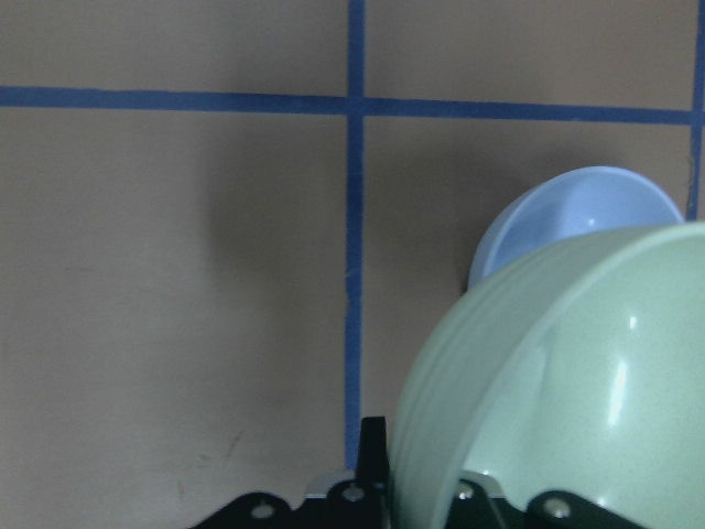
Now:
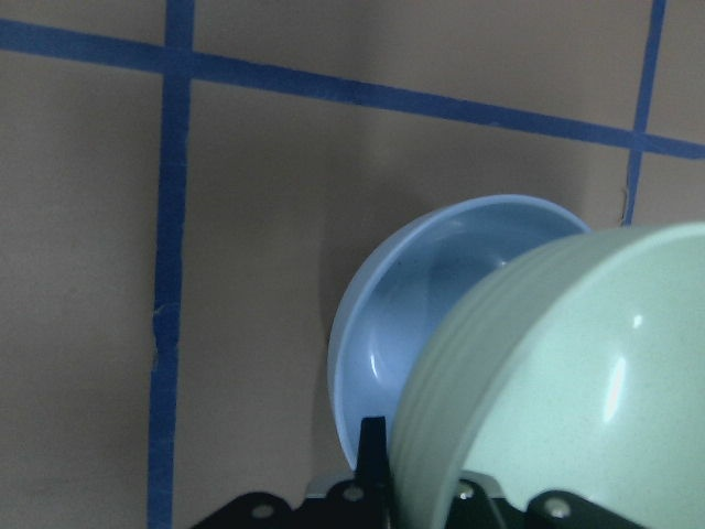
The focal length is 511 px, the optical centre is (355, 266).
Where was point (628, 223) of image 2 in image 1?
[694, 186]
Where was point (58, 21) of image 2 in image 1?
[282, 89]
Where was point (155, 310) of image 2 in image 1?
[347, 273]
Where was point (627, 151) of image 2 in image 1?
[689, 127]
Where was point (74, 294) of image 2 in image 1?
[297, 265]
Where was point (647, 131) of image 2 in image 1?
[702, 109]
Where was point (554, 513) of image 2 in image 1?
on the gripper
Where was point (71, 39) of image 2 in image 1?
[290, 99]
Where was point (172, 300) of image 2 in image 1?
[357, 266]
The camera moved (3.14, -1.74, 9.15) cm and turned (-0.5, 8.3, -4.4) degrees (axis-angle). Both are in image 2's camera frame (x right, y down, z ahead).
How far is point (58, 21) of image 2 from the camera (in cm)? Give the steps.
In image 1: (282, 89)
Lens distortion: small
Corrected for the turn = (282, 89) rotated by (0.5, -8.3, 4.4) degrees = (219, 70)
Disparity in x = 219 - 58 = 161 px
Pixels from centre = 219 - 355 = -136 px
Depth = (focal length · move right - pixels from centre · move ahead) / disparity = (511 · 3.14 - (-136) · 9.15) / 161 = (1604.54 - (-1244.4)) / 161 = 2848.94 / 161 = 17.7 cm
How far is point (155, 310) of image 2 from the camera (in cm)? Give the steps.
In image 1: (347, 273)
Lens distortion: small
Corrected for the turn = (347, 273) rotated by (0.5, -8.3, 4.4) degrees = (272, 265)
Disparity in x = 272 - 155 = 117 px
Pixels from centre = 272 - 355 = -83 px
Depth = (focal length · move right - pixels from centre · move ahead) / disparity = (511 · 3.14 - (-83) · 9.15) / 117 = (1604.54 - (-759.45)) / 117 = 2363.99 / 117 = 20.2 cm
